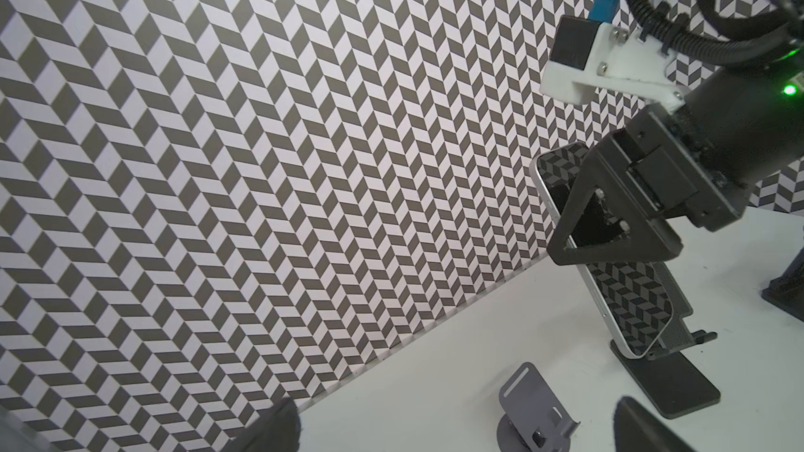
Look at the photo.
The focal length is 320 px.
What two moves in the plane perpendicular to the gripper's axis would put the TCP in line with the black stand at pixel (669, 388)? 26.2 centimetres to the right and 23.8 centimetres down
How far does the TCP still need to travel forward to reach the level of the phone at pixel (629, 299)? approximately 11.5 centimetres
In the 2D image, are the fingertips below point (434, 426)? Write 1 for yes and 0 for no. 0
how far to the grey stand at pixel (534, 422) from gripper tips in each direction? 9.6 centimetres to the right, 24.2 centimetres down and 15.2 centimetres forward
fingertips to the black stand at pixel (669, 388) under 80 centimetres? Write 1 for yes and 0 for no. 1
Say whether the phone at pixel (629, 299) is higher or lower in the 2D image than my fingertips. higher
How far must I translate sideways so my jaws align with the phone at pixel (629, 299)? 13.0 centimetres to the right
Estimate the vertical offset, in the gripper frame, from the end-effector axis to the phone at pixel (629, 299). 5.7 centimetres down
